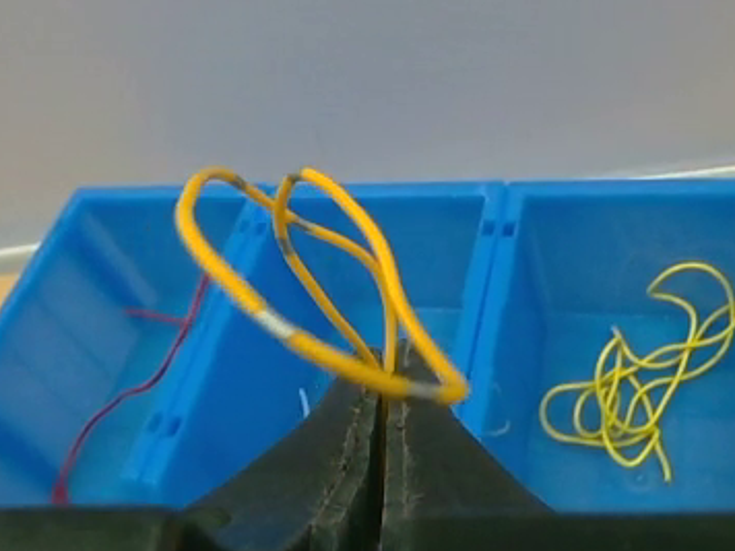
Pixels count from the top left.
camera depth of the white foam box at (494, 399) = not in frame
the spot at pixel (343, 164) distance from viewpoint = 632 mm
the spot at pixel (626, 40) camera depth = 516 mm
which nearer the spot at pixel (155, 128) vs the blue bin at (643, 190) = the blue bin at (643, 190)
